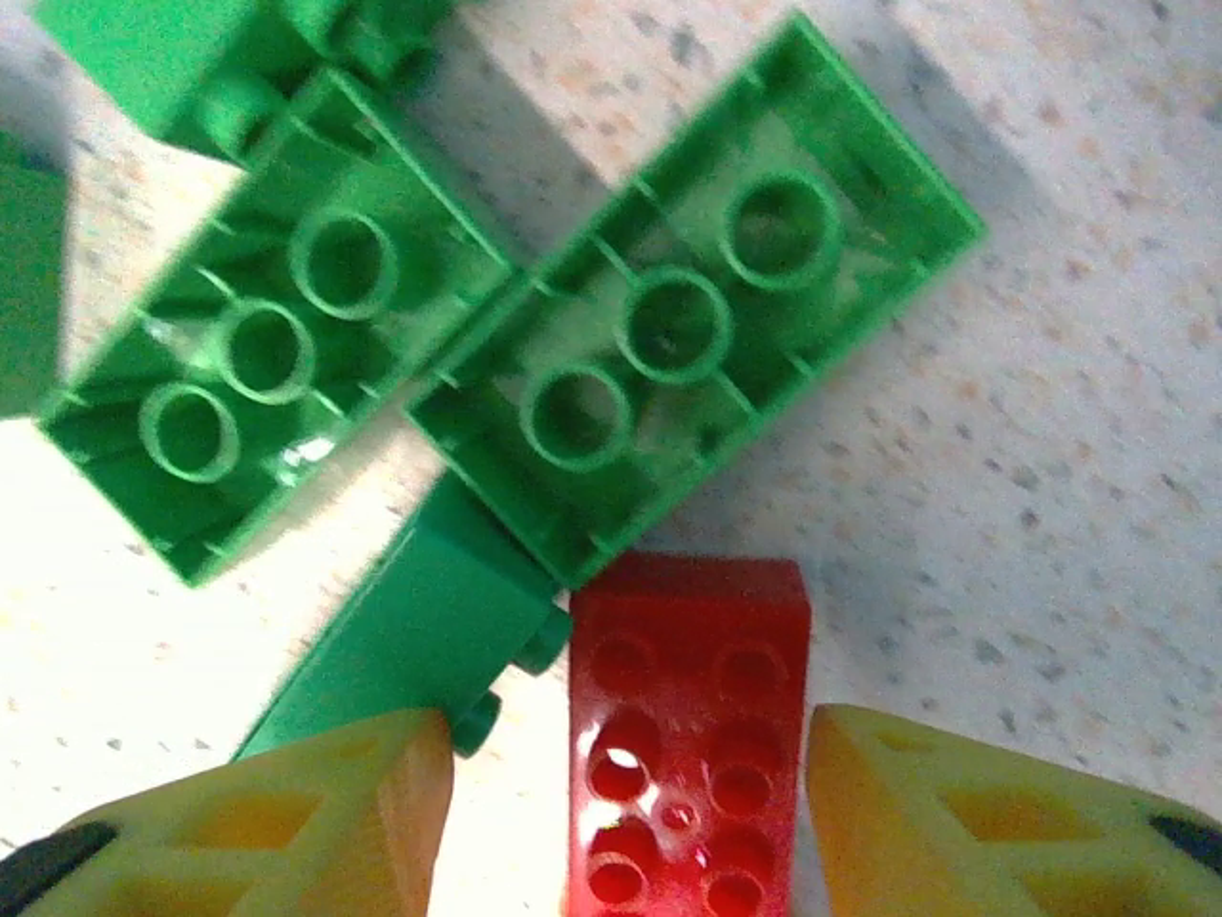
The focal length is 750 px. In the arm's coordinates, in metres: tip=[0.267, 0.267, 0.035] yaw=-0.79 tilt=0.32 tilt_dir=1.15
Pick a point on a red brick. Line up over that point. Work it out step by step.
Red brick: at (692, 746)
Where the gripper would land: (630, 719)
Gap right in the picture ≈ 0.008 m
Gap up in the picture ≈ -0.003 m
Picture right, in the arm's axes = (cos(yaw), sin(yaw)) = (cos(-0.79), sin(-0.79)) = (0.704, -0.710)
Picture up, in the arm's axes = (-sin(yaw), cos(yaw)) = (0.710, 0.704)
Move = gap right × picture right + gap up × picture up = 0.008 × (0.704, -0.710) + (-0.003) × (0.710, 0.704) = (0.004, -0.008) m
New position = tip + move = (0.267, 0.267) + (0.004, -0.008) = (0.271, 0.259) m
Distance to move = √(0.004² + (-0.008)²) = 0.009 m
Lined up to begin with (within 0.02 m)? 0.009 < 0.02, so yes
